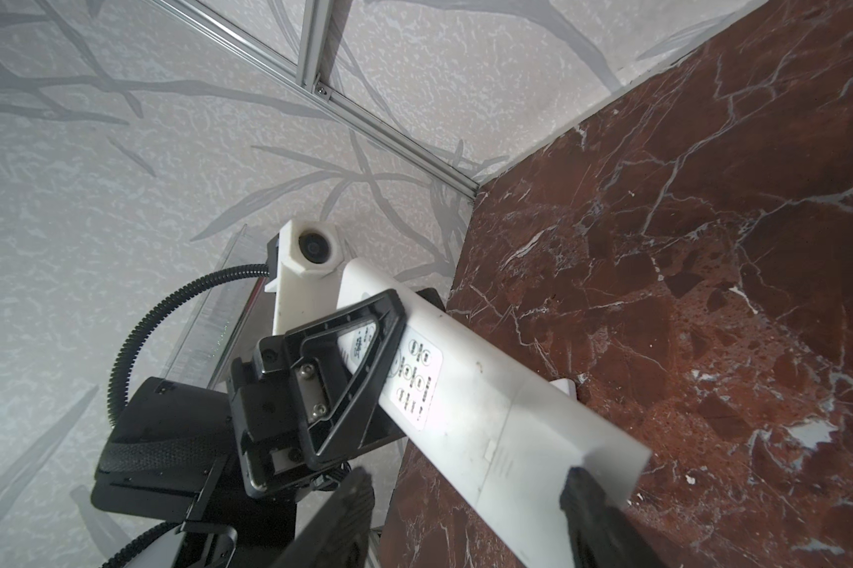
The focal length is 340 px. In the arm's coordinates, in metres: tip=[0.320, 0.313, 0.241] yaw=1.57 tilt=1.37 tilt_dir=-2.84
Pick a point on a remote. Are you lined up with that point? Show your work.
Remote: pixel (495, 403)
Where the gripper would land if lowered vertically: (526, 495)
Offset right in the picture ~ 0.004 m
Offset up in the picture ~ 0.024 m
Picture right, in the arm's axes = (cos(yaw), sin(yaw)) = (cos(1.57), sin(1.57)) = (0.001, 1.000)
Picture up, in the arm's axes = (-sin(yaw), cos(yaw)) = (-1.000, 0.001)
Move = offset right * picture right + offset up * picture up = 0.004 * (0.001, 1.000) + 0.024 * (-1.000, 0.001) = (-0.024, 0.004) m
Target = tip + move = (0.320, 0.313) + (-0.024, 0.004) = (0.296, 0.317) m
Distance to move = sqrt((-0.024)**2 + 0.004**2) = 0.024 m
Lined up (within 0.02 m)? 0.024 >= 0.02, so no
